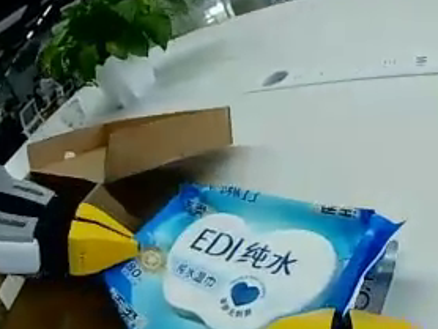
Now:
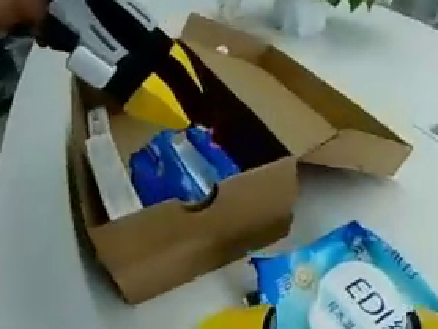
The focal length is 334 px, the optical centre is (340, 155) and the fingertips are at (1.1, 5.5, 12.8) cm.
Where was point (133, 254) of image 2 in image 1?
out of view
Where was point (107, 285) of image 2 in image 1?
out of view
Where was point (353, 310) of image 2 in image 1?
[202, 261]
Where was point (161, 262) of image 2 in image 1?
out of view
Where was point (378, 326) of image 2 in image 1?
[231, 261]
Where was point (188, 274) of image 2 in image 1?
out of view
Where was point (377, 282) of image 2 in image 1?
[222, 224]
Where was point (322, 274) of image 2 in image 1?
[168, 248]
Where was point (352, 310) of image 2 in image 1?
[201, 262]
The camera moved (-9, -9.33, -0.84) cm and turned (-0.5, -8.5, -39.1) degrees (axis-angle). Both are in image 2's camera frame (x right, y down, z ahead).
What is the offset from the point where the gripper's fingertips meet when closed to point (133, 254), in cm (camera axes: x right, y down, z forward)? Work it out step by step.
Same point in image 1: out of view, so can't triangulate
Estimated depth ≈ 18.1 cm
Right of the camera ≈ -13.5 cm
Down from the camera ≈ 6.5 cm
Offset = (right, down, depth) - fingertips = (-13.5, 6.5, 18.1) - (1.1, 5.5, 12.8) = (-14.6, 1.0, 5.3) cm
Between the fingers? no
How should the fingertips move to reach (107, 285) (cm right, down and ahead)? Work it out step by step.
Same point in image 1: out of view, so can't triangulate
Estimated depth ≈ 20.6 cm
Right of the camera ≈ -18.7 cm
Down from the camera ≈ 10.5 cm
Offset = (right, down, depth) - fingertips = (-18.7, 10.5, 20.6) - (1.1, 5.5, 12.8) = (-19.8, 5.0, 7.8) cm
Between the fingers? no
